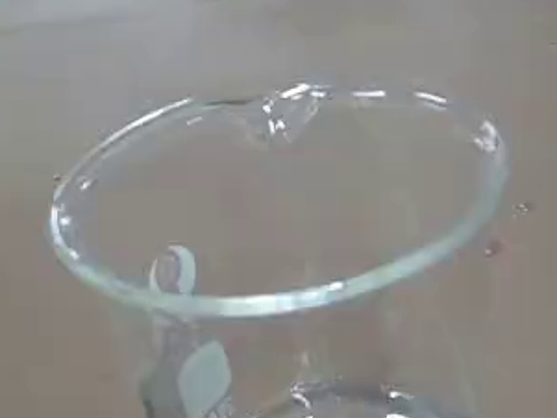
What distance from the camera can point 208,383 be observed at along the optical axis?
0.20m

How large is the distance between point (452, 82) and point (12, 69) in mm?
318

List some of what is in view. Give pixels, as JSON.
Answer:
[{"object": "beaker", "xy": [298, 356]}]

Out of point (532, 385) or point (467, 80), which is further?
point (467, 80)

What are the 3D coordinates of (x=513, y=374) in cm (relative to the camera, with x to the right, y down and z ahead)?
(6.8, 4.8, 20.3)

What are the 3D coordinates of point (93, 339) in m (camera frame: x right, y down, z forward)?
(-0.062, 0.044, 0.248)

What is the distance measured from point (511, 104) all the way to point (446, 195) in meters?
0.10

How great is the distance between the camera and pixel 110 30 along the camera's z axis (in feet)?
1.89

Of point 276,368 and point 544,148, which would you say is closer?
point 276,368

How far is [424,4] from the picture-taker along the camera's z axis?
0.52 metres

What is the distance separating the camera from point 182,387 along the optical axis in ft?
0.67

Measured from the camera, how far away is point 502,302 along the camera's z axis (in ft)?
0.75

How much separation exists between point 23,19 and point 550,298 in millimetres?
565

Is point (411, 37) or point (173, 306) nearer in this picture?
point (173, 306)

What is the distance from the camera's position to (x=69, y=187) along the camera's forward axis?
28.3cm

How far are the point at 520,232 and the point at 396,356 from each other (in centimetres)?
8.2

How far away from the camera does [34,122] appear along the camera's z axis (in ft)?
1.41

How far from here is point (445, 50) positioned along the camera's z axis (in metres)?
0.43
